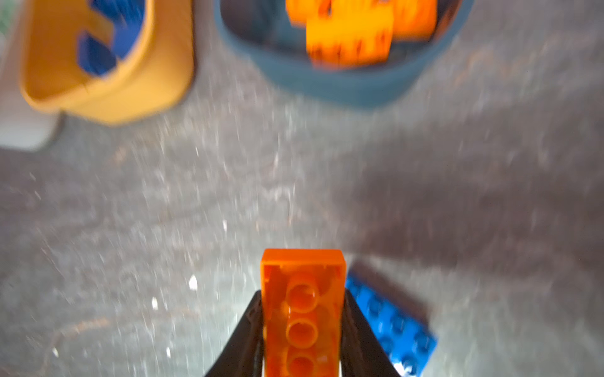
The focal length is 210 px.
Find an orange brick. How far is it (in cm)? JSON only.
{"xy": [303, 276], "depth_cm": 7.7}
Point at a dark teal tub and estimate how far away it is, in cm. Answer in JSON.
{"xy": [252, 22], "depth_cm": 18.7}
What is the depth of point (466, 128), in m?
0.159
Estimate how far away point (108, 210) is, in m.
0.242
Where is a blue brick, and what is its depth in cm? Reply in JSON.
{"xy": [407, 342], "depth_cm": 13.3}
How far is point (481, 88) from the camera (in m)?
0.160
